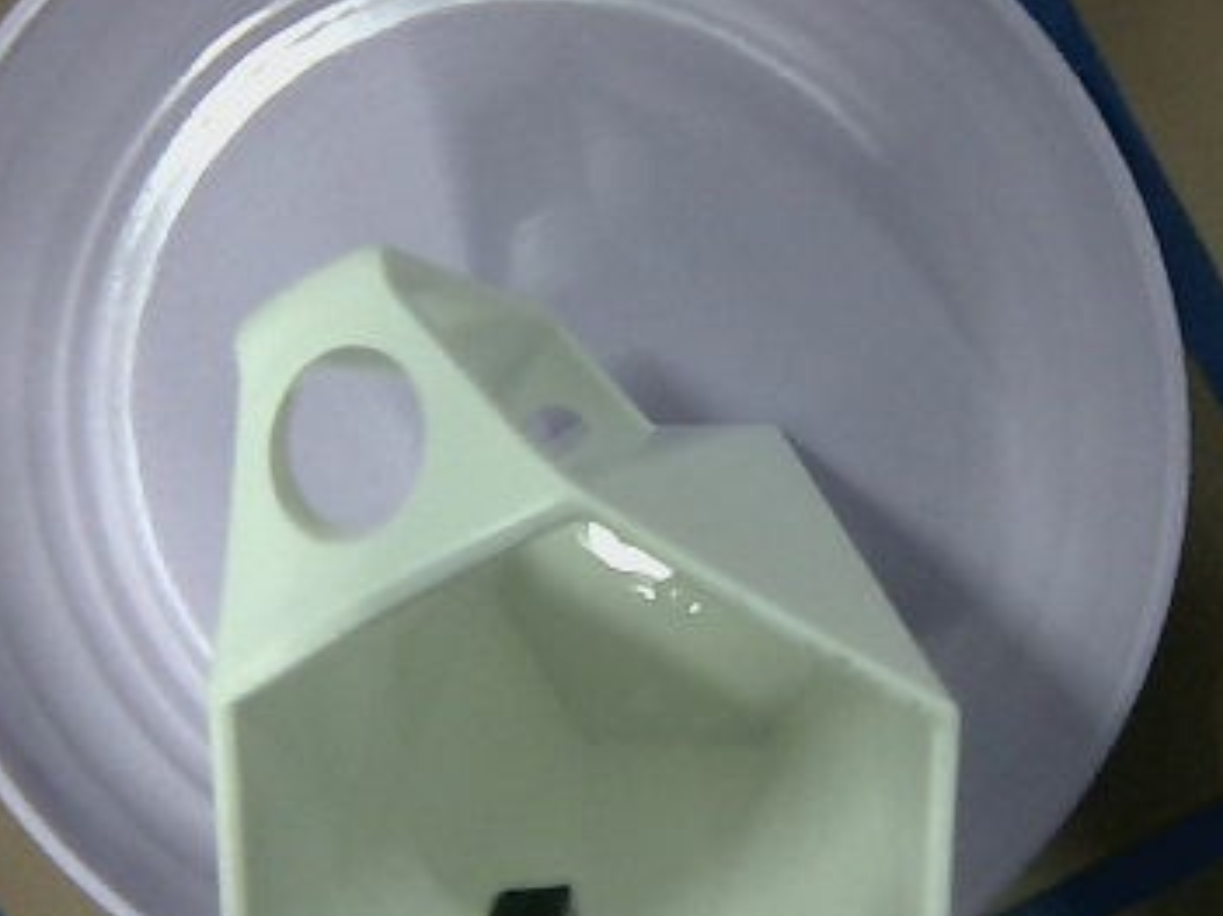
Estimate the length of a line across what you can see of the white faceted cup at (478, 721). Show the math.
Real size ≈ 7.9 cm
Edges: (209, 711), (958, 740)
Size in the image = sqrt((958 - 209)^2 + (740 - 711)^2) = 750 px
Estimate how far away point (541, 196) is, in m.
0.258
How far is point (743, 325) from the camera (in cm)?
26.1
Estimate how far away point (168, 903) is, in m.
0.260
